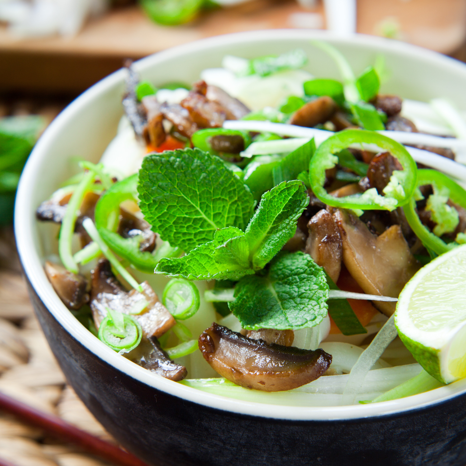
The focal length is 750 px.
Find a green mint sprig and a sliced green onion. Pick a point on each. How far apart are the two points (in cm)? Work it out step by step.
Green mint sprig: pixel (247, 244), depth ~ 20.1 cm
Sliced green onion: pixel (72, 222), depth ~ 24.1 cm
Offset across the image ~ 5.6 cm
Depth offset = 24.1 - 20.1 = 4.0 cm
Straight-line distance = sqrt(offset across the image**2 + depth offset**2) = sqrt(5.6**2 + 4.0**2) = 6.9 cm
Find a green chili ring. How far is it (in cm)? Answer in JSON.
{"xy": [369, 195], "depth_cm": 21.5}
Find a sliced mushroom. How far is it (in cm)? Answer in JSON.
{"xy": [260, 360], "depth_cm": 19.8}
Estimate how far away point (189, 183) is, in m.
0.209
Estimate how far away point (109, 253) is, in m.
0.230
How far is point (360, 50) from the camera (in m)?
0.299
